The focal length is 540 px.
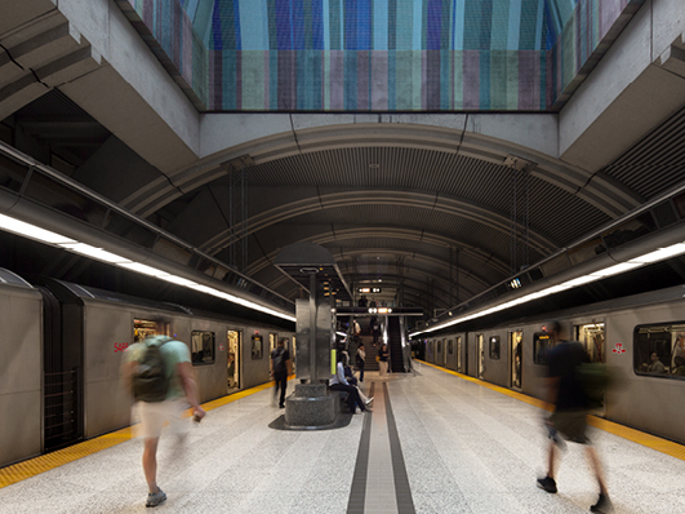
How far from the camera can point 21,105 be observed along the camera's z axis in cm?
658

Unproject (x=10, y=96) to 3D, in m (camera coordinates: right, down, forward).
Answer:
(-3.77, -1.83, 6.37)

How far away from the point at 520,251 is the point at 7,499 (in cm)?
1358

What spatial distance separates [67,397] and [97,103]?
3.81 m

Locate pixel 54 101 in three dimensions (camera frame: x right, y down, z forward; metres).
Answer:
(-4.19, -2.27, 8.12)

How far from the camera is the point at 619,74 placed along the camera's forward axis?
6.63 m

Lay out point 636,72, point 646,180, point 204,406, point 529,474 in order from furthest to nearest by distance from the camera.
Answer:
point 204,406
point 646,180
point 636,72
point 529,474

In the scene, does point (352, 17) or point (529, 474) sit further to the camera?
point (352, 17)

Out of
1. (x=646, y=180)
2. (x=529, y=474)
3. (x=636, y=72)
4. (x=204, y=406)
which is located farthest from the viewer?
(x=204, y=406)

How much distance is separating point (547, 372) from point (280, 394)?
309 inches

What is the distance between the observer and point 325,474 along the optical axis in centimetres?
540

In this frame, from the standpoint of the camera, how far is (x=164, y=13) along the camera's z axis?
25.2 ft

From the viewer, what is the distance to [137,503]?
4557mm

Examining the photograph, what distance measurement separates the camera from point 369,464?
586cm

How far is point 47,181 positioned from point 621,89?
641cm

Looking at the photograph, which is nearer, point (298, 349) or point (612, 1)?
point (612, 1)

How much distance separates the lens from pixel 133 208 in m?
10.4

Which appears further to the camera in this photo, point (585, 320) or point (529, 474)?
point (585, 320)

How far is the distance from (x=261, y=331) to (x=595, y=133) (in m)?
12.4

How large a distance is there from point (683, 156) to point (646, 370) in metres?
3.09

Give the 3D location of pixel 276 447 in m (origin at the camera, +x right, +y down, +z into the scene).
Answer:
(-0.82, 2.40, 6.84)

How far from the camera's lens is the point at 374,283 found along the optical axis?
36526 millimetres

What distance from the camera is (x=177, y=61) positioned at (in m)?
8.12
